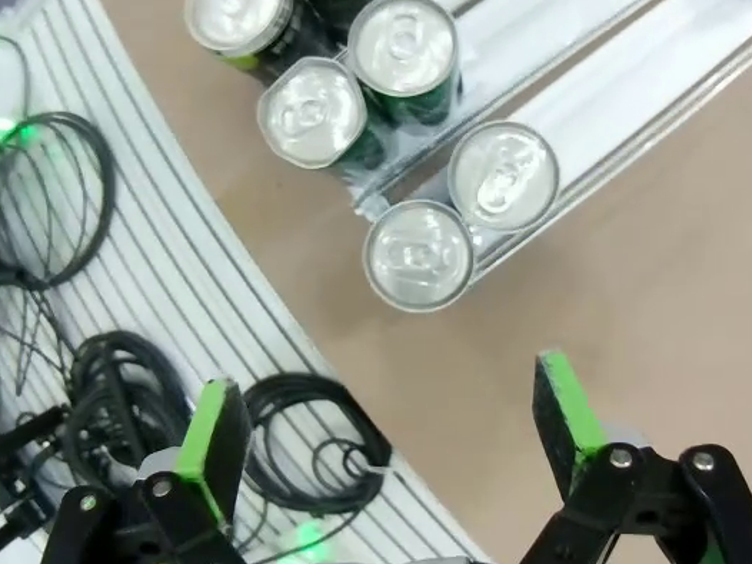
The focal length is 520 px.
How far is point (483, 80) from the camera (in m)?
0.36
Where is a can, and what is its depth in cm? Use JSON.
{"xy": [419, 254], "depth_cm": 23.6}
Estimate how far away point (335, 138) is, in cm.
23.3
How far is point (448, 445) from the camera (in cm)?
38.6
